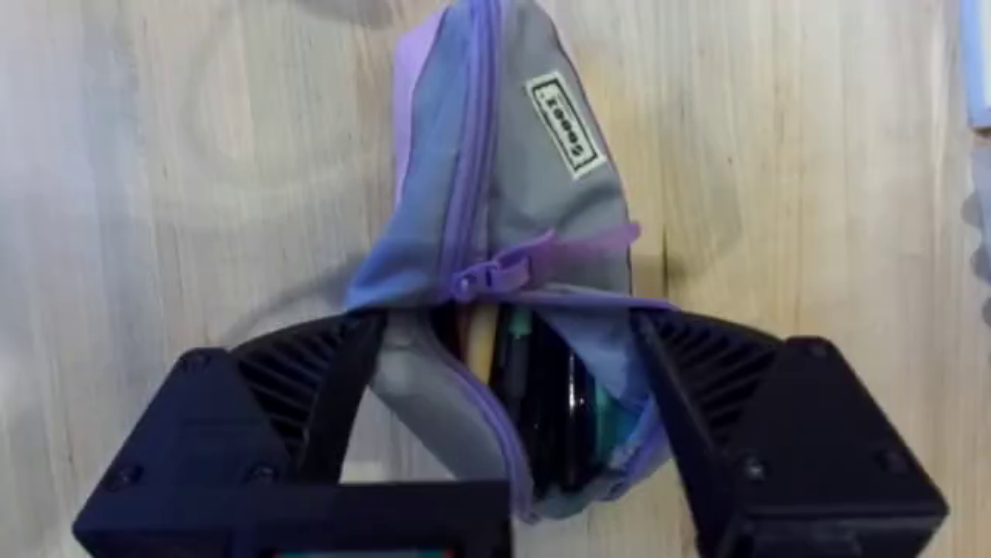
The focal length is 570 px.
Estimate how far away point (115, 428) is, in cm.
25.2
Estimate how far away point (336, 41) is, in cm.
25.0
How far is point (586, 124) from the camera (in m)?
0.22
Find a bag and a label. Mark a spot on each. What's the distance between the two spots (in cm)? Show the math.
Bag: at (511, 231), depth ~ 19.6 cm
Label: at (552, 98), depth ~ 20.5 cm
Offset across the image ~ 5.1 cm
Depth offset = 20.5 - 19.6 = 0.9 cm
Straight-line distance = sqrt(offset across the image**2 + depth offset**2) = sqrt(5.1**2 + 0.9**2) = 5.2 cm
